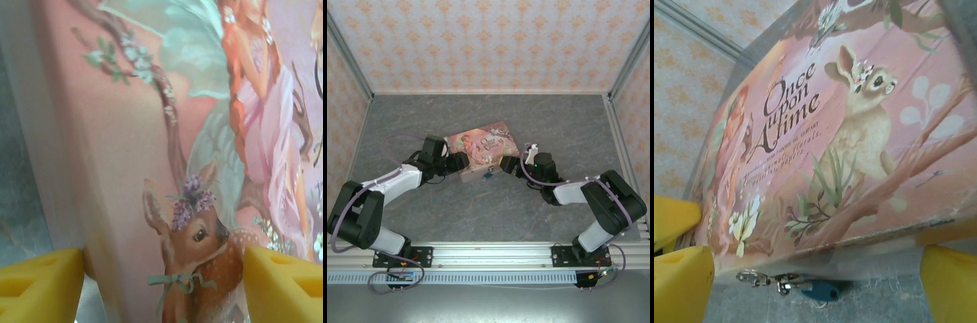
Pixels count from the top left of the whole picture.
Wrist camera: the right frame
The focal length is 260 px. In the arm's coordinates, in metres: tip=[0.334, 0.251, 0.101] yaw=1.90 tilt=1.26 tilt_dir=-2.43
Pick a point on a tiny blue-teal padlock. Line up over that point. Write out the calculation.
Tiny blue-teal padlock: at (823, 291)
Where the gripper would land: (819, 258)
Offset right in the image ≈ -0.064 m
Offset up in the image ≈ 0.004 m
Image right, in the arm's axes = (cos(yaw), sin(yaw)) = (cos(1.90), sin(1.90)) = (-0.323, 0.946)
Image up, in the arm's axes = (-sin(yaw), cos(yaw)) = (-0.946, -0.323)
Move = offset right × image right + offset up × image up = -0.064 × (-0.323, 0.946) + 0.004 × (-0.946, -0.323) = (0.017, -0.062) m
New position = tip + move = (0.334, 0.251) + (0.017, -0.062) = (0.351, 0.189) m
Distance to move = √(0.017² + (-0.062)²) = 0.064 m
Lined up before the move (within 0.02 m)? 0.064 ≥ 0.02, so no
